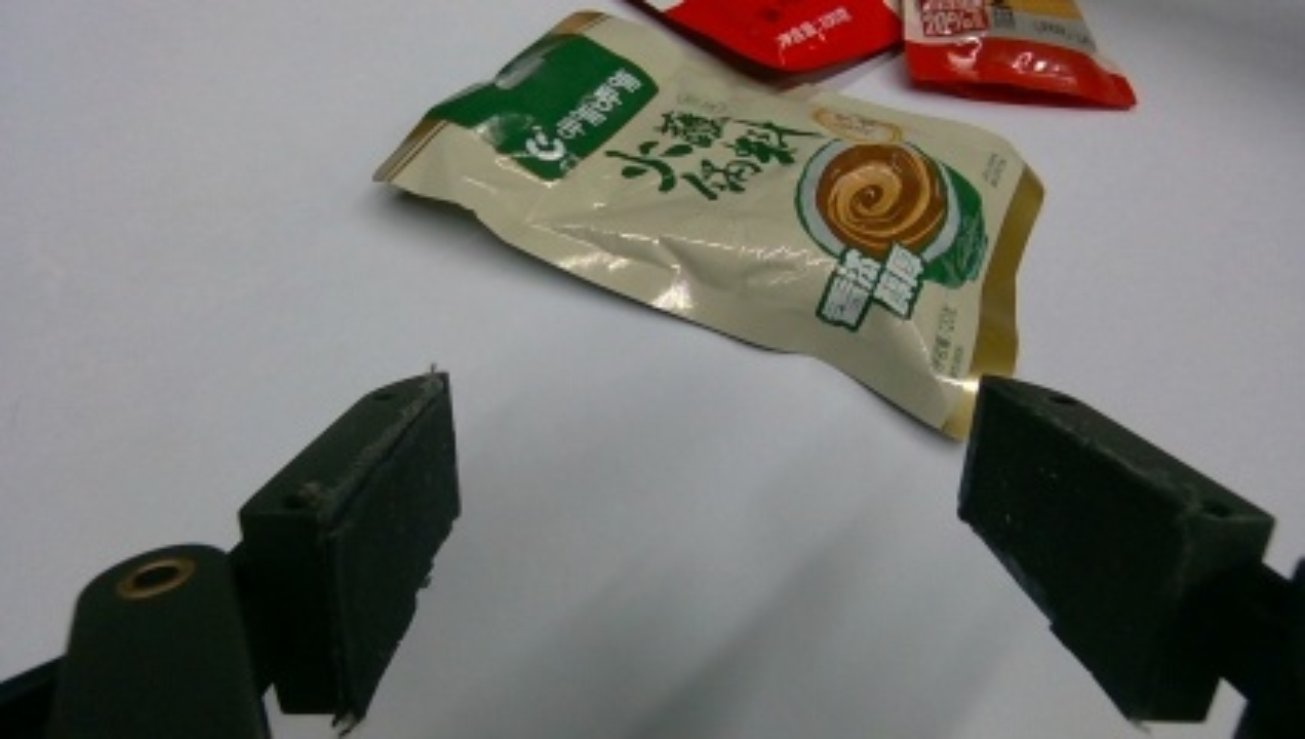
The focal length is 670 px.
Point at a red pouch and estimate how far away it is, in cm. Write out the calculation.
Location: (998, 50)
Edges: (906, 53), (1097, 53)
Apparent size = 1097 − 906 = 191 px
True size ≈ 7.4 cm
Depth = focal length × true size / apparent size = 670 × 7.4 / 191 = 26.0 cm
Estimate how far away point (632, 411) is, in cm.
16.0
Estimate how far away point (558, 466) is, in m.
0.151
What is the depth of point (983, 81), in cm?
24.3
